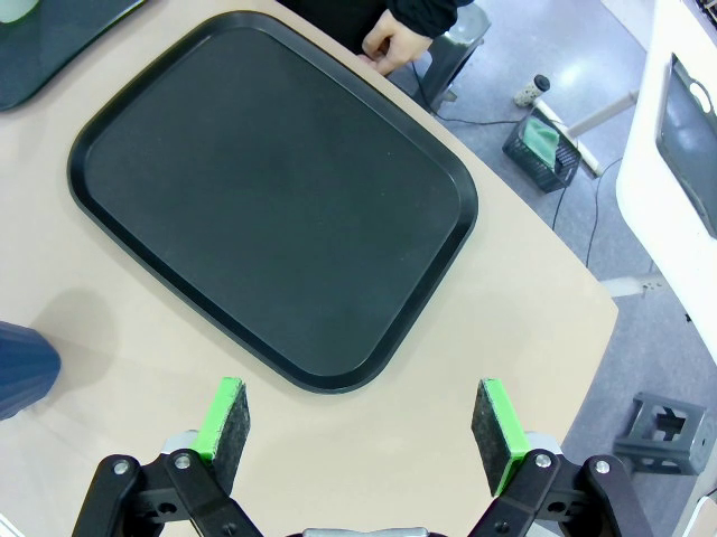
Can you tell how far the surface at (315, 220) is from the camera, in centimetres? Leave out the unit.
35.1
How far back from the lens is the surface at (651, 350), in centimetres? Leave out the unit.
162.9
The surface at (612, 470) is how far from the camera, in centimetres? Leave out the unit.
8.1
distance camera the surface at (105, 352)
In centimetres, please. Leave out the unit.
28.7
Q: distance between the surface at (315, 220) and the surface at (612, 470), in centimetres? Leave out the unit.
30.5
